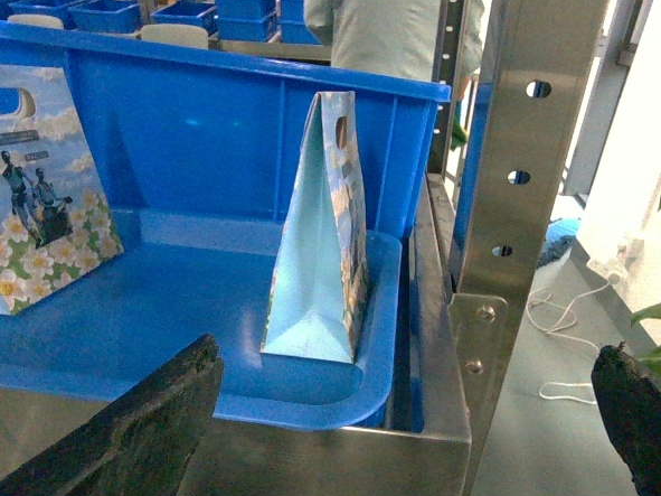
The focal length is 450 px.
Increasing the gripper's distance from the side-on bag at (320, 241) requires a lateral move to the right.
In the frame, the side-on bag at (320, 241) relative to the steel upright post at (526, 139) is on the left.
Looking at the image, the side-on bag at (320, 241) is positioned relative to the steel upright post at (526, 139) in this vertical direction: down.
